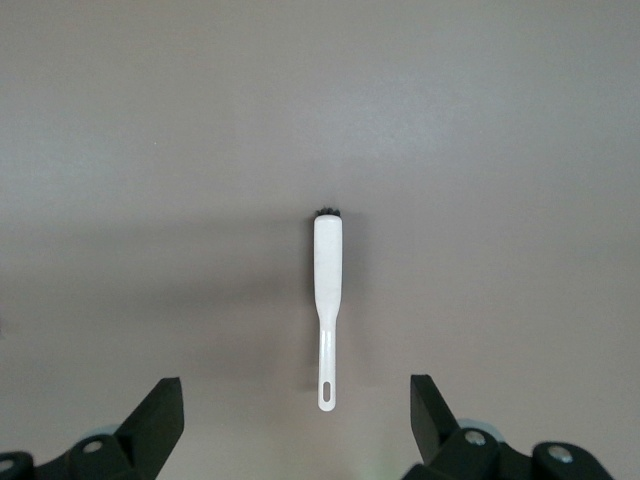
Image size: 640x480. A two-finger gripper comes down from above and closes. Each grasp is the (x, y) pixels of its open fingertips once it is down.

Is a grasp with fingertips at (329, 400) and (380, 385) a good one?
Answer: No

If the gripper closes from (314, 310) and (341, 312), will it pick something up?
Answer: Yes

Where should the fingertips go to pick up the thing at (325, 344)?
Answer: [[309, 304], [347, 304]]

